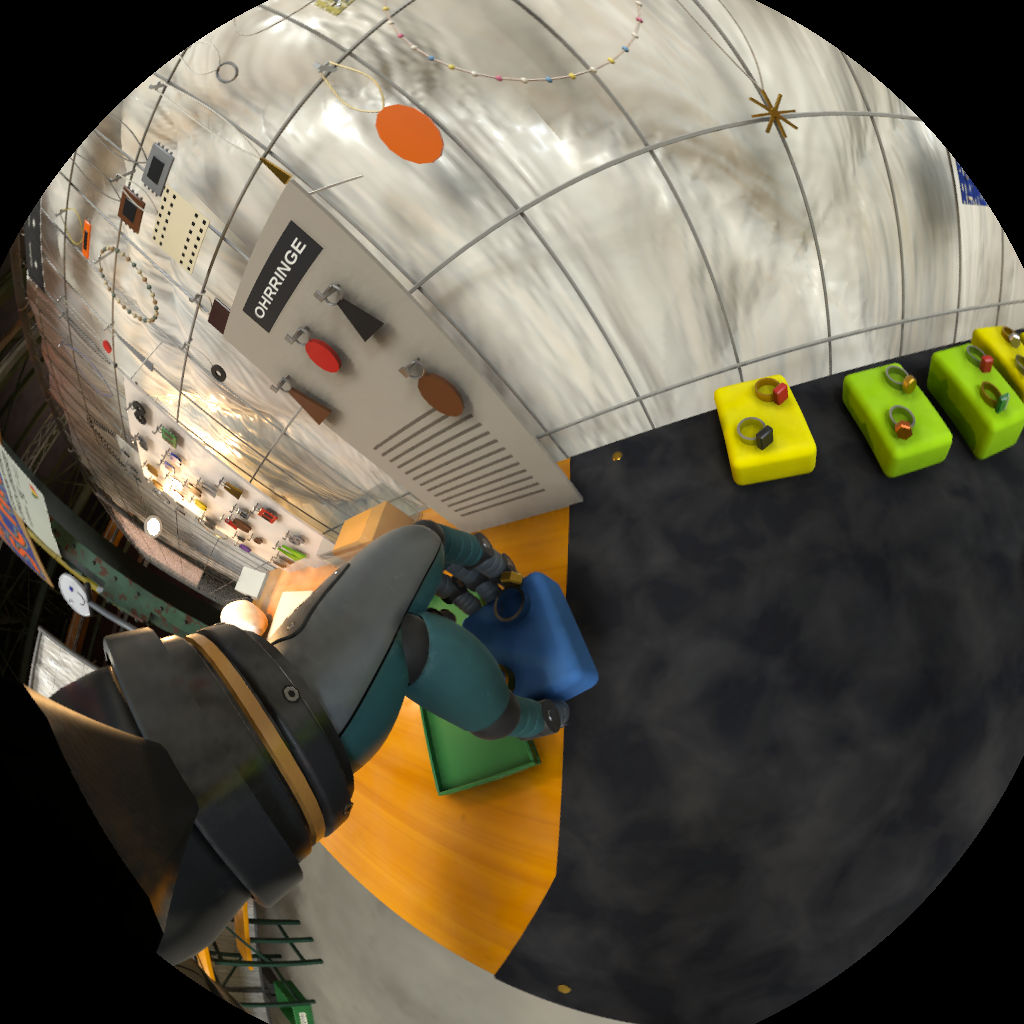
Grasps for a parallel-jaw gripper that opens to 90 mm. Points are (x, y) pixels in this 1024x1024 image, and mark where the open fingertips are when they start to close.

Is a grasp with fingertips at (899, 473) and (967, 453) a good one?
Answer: No

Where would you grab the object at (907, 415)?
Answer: [[865, 453], [954, 449]]

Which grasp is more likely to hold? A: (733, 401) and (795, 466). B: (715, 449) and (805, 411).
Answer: B

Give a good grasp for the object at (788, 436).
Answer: [[711, 442], [812, 420]]

